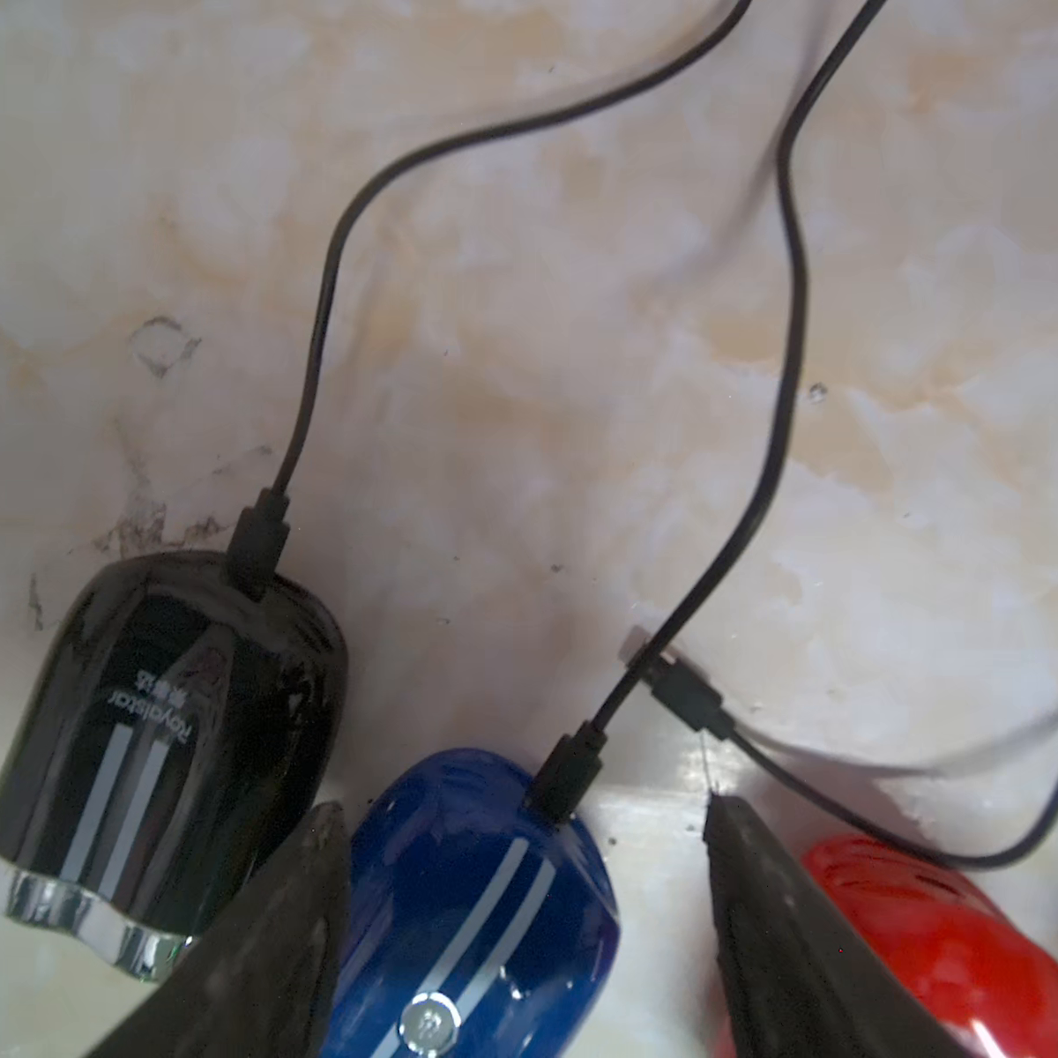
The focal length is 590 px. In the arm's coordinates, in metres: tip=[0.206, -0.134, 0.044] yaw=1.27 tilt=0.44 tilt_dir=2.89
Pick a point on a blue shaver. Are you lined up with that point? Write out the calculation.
Blue shaver: at (472, 916)
Spot straight below the gripper: (521, 791)
Gap right in the picture: about -0.008 m
Gap up in the picture: about -0.014 m
Picture right, in the arm's axes = (cos(yaw), sin(yaw)) = (cos(1.27), sin(1.27)) = (0.296, 0.955)
Picture up, in the arm's axes = (-sin(yaw), cos(yaw)) = (-0.955, 0.296)
Move = gap right * picture right + gap up * picture up = -0.008 * (0.296, 0.955) + (-0.014) * (-0.955, 0.296) = (0.011, -0.012) m
New position = tip + move = (0.206, -0.134) + (0.011, -0.012) = (0.217, -0.146) m
Length of the move = sqrt(0.011^2 + (-0.012)^2) = 0.016 m
Lined up (within 0.02 m)? 0.016 < 0.02, so yes
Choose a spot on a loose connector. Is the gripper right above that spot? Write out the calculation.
Loose connector: at (683, 690)
Spot straight below the gripper: (521, 791)
Gap right in the picture: about 0.034 m
Gap up in the picture: about 0.014 m
Picture right, in the arm's axes = (cos(yaw), sin(yaw)) = (cos(1.27), sin(1.27)) = (0.296, 0.955)
Picture up, in the arm's axes = (-sin(yaw), cos(yaw)) = (-0.955, 0.296)
Move = gap right * picture right + gap up * picture up = 0.034 * (0.296, 0.955) + 0.014 * (-0.955, 0.296) = (-0.003, 0.037) m
New position = tip + move = (0.206, -0.134) + (-0.003, 0.037) = (0.203, -0.097) m
Length of the move = sqrt((-0.003)^2 + 0.037^2) = 0.037 m
Lined up (within 0.02 m)? 0.037 >= 0.02, so no
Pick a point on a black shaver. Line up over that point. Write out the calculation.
Black shaver: at (163, 762)
Spot straight below the gripper: (521, 791)
Gap right in the picture: about -0.061 m
Gap up in the picture: about 0.010 m
Picture right, in the arm's axes = (cos(yaw), sin(yaw)) = (cos(1.27), sin(1.27)) = (0.296, 0.955)
Picture up, in the arm's axes = (-sin(yaw), cos(yaw)) = (-0.955, 0.296)
Move = gap right * picture right + gap up * picture up = -0.061 * (0.296, 0.955) + 0.010 * (-0.955, 0.296) = (-0.028, -0.055) m
New position = tip + move = (0.206, -0.134) + (-0.028, -0.055) = (0.178, -0.189) m
Length of the move = sqrt((-0.028)^2 + (-0.055)^2) = 0.062 m
Lined up already (within 0.02 m)? 0.062 >= 0.02, so no
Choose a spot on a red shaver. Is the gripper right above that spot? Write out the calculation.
Red shaver: at (942, 944)
Spot straight below the gripper: (521, 791)
Gap right in the picture: about 0.074 m
Gap up in the picture: about -0.022 m
Picture right, in the arm's axes = (cos(yaw), sin(yaw)) = (cos(1.27), sin(1.27)) = (0.296, 0.955)
Picture up, in the arm's axes = (-sin(yaw), cos(yaw)) = (-0.955, 0.296)
Move = gap right * picture right + gap up * picture up = 0.074 * (0.296, 0.955) + (-0.022) * (-0.955, 0.296) = (0.043, 0.064) m
New position = tip + move = (0.206, -0.134) + (0.043, 0.064) = (0.249, -0.070) m
Length of the move = sqrt(0.043^2 + 0.064^2) = 0.077 m
Lined up (within 0.02 m)? 0.077 >= 0.02, so no
